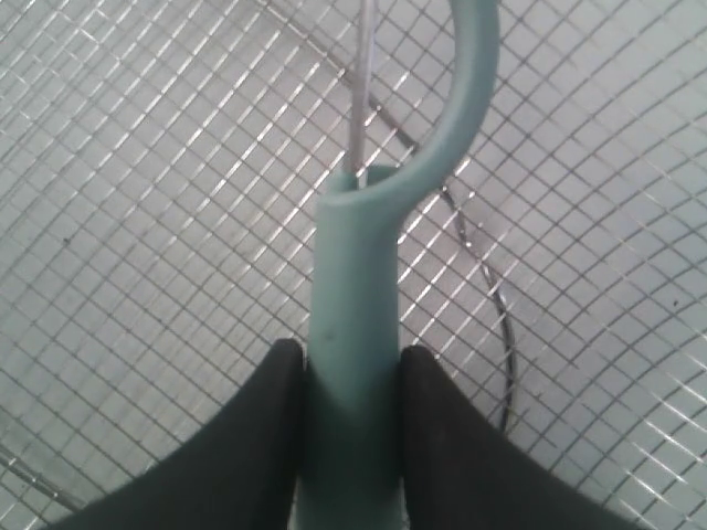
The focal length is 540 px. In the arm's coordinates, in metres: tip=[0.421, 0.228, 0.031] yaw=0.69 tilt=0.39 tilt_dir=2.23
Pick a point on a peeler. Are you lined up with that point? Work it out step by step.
Peeler: at (354, 277)
Going straight down, the gripper lands at: (349, 384)
Gap right in the image ~ 0.001 m
Gap up in the image ~ 0.024 m
Image right, in the arm's axes = (cos(yaw), sin(yaw)) = (cos(0.69), sin(0.69)) = (0.771, 0.637)
Image up, in the arm's axes = (-sin(yaw), cos(yaw)) = (-0.637, 0.771)
Move = gap right * image right + gap up * image up = 0.001 * (0.771, 0.637) + 0.024 * (-0.637, 0.771) = (-0.015, 0.019) m
New position = tip + move = (0.421, 0.228) + (-0.015, 0.019) = (0.406, 0.247) m
Length of the move = sqrt((-0.015)**2 + 0.019**2) = 0.024 m
Lined up (within 0.02 m)? 0.024 >= 0.02, so no
